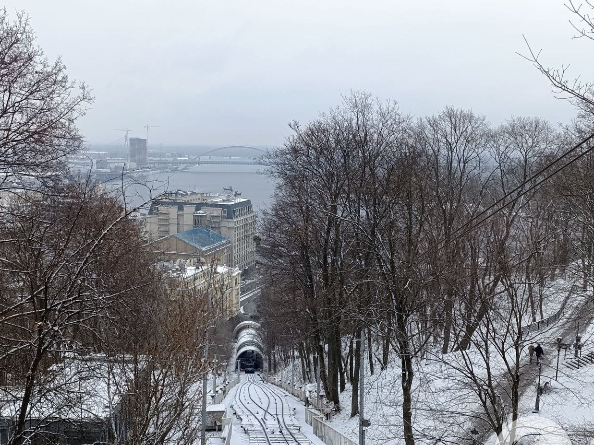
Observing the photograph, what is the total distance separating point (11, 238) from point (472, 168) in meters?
33.0

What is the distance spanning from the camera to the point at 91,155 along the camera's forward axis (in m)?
7.89

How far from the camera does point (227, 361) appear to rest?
186ft

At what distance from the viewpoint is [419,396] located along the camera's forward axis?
71.2 feet

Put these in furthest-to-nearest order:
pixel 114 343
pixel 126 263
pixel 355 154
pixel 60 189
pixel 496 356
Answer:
pixel 496 356
pixel 355 154
pixel 126 263
pixel 114 343
pixel 60 189

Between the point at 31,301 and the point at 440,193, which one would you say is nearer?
the point at 31,301

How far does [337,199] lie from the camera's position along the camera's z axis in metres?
21.1

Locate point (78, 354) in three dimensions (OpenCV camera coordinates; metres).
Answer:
(-2.28, 1.38, 6.08)

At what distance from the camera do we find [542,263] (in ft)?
51.7

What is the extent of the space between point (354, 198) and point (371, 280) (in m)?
6.24

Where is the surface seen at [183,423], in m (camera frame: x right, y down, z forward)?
(-2.22, 3.92, 11.41)

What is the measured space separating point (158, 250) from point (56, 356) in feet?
30.5

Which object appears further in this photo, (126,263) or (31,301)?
(126,263)

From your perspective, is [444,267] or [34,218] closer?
[34,218]

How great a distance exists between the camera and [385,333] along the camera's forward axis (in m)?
15.3

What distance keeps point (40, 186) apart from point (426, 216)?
18935 mm

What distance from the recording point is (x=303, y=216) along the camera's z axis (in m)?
23.2

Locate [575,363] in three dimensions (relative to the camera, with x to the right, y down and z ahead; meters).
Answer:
(10.63, 5.40, 22.87)

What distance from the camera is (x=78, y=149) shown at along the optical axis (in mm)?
9248

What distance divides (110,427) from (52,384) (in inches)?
77.5

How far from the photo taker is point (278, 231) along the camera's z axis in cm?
2619

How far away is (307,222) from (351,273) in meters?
2.59

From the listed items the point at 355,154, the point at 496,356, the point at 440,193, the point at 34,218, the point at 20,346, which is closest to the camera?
the point at 20,346
